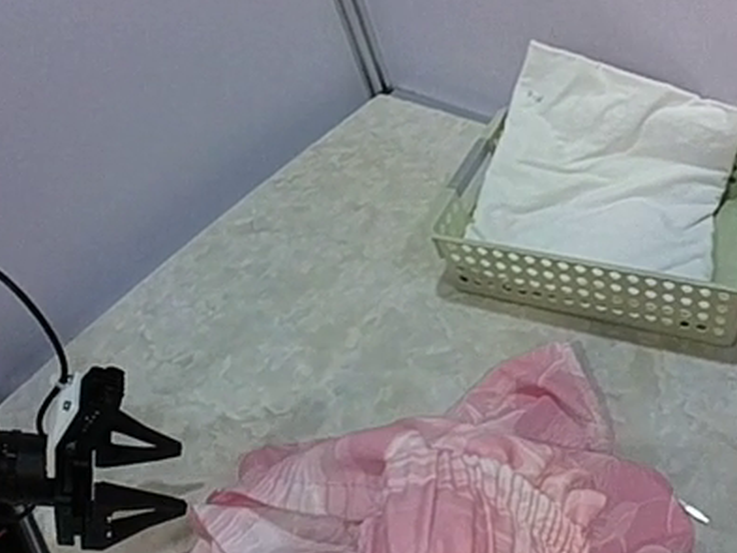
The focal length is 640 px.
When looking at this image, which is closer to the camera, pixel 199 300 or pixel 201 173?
pixel 199 300

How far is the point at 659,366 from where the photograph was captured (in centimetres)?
48.7

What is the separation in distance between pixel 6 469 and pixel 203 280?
0.38 meters

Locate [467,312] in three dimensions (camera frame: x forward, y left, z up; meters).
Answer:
(0.593, -0.093, -0.033)

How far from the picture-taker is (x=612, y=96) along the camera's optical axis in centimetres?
58.2

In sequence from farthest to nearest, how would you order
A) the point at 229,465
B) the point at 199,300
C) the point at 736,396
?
the point at 199,300
the point at 229,465
the point at 736,396

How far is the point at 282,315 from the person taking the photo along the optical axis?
2.186 feet

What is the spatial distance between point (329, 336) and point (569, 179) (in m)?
0.28

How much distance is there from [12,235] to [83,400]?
41.0 cm

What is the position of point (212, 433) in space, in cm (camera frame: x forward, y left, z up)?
(58.4, 14.8, -15.0)

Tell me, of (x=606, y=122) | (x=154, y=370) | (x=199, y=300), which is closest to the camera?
(x=606, y=122)

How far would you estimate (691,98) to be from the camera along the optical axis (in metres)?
0.54

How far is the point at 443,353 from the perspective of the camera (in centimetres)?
57.0

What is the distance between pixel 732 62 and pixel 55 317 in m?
0.83

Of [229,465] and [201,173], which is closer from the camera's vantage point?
[229,465]

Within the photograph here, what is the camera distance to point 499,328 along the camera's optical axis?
1.866ft

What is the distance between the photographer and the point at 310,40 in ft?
2.84

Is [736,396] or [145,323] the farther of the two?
[145,323]

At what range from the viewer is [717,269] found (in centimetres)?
51.5

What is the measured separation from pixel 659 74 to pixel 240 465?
53.7 centimetres

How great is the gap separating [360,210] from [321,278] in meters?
0.11

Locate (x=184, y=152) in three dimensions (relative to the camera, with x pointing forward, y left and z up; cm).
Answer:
(81.3, 24.3, 16.3)

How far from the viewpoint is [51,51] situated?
0.64 m
